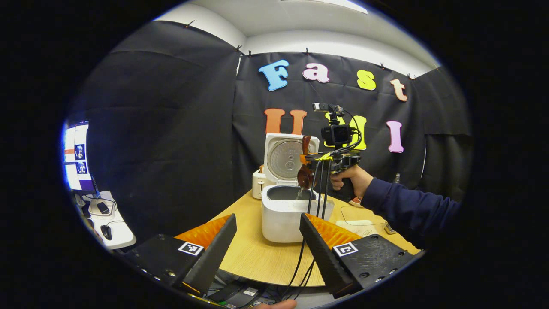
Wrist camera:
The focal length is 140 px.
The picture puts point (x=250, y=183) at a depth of 40.9 inches.
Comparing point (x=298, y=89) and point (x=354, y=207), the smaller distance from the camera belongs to point (x=354, y=207).
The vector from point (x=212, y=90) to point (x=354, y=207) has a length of 46.2 inches.
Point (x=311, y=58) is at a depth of 33.1 inches.
